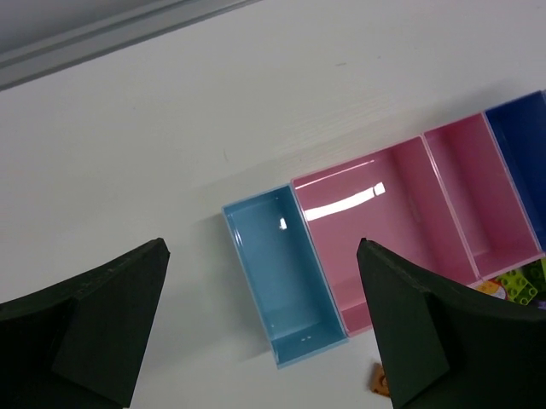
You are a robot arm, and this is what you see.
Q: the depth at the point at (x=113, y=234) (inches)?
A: ~15.5 in
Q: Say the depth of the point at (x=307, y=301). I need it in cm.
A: ~39.5 cm
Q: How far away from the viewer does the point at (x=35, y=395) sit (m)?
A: ~0.071 m
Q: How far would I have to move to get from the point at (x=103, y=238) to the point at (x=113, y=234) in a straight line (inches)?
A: ~0.5 in
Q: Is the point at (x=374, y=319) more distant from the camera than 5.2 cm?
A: yes
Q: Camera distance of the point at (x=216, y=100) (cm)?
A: ~41.6 cm
